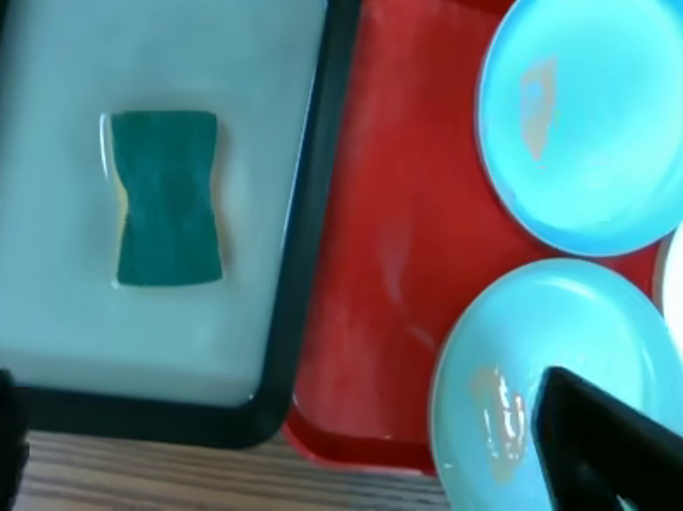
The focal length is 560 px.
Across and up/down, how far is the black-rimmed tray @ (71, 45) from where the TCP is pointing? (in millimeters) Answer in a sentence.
To line the gripper up with the black-rimmed tray @ (71, 45), it should move 110 mm to the left and 16 mm up.
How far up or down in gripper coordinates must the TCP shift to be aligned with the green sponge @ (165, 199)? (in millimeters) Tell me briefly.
The gripper should go 51 mm down.
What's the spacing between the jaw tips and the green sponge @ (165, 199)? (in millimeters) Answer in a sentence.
From the fingertips, the distance to the green sponge @ (165, 199) comes to 198 mm.
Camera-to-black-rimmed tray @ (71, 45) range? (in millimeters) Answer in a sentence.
The camera's distance to the black-rimmed tray @ (71, 45) comes out to 297 mm.
